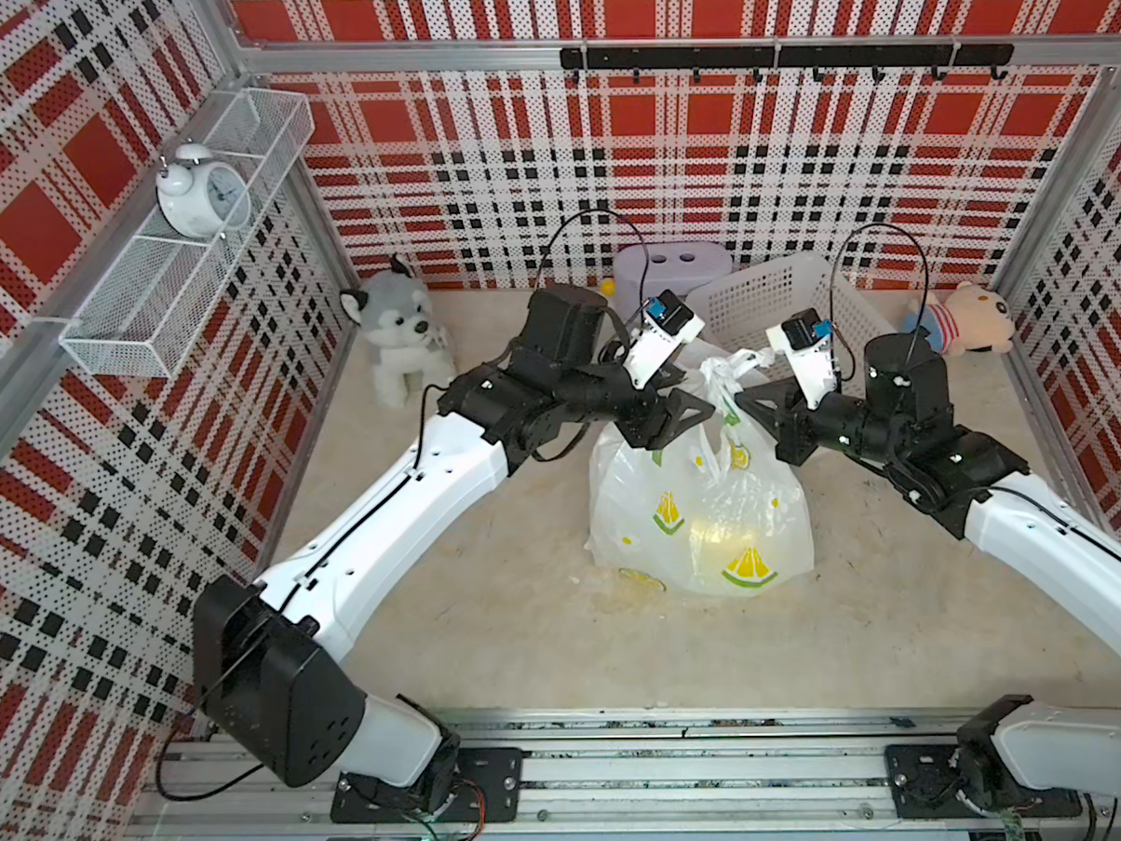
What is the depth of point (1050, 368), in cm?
114.4
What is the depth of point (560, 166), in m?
1.081
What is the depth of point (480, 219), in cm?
115.9
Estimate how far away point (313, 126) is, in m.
0.928
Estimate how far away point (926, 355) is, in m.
0.588
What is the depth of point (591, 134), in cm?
103.7
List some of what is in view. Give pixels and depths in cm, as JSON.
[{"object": "grey husky plush toy", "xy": [411, 348], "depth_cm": 100.9}, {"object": "white wire mesh shelf", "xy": [263, 132], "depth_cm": 91.8}]
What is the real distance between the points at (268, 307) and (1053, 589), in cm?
103.3
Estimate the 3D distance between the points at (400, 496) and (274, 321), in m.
0.691
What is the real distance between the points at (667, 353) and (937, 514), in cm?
27.7
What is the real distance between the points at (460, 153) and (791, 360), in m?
0.664
